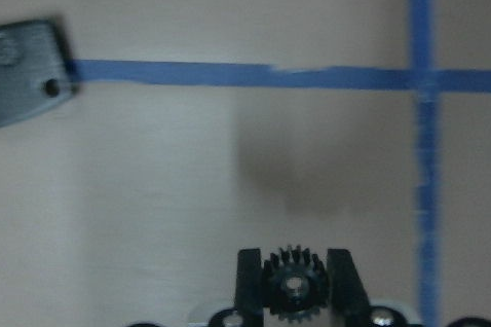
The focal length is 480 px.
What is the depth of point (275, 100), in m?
0.207
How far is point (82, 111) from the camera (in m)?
0.212
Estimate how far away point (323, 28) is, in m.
0.203
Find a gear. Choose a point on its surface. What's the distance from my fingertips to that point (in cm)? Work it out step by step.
Where the fingertips would meet: at (293, 278), depth ~ 16.0 cm
Gear: at (296, 283), depth ~ 13.7 cm
Forward = object depth - fingertip depth = 13.7 - 16.0 = -2.3 cm
Right of the fingertips ~ -0.1 cm
Down from the fingertips ~ -0.7 cm
Distance = sqrt(forward**2 + right**2 + down**2) = sqrt((-2.3)**2 + (-0.1)**2 + (-0.7)**2) = 2.4 cm
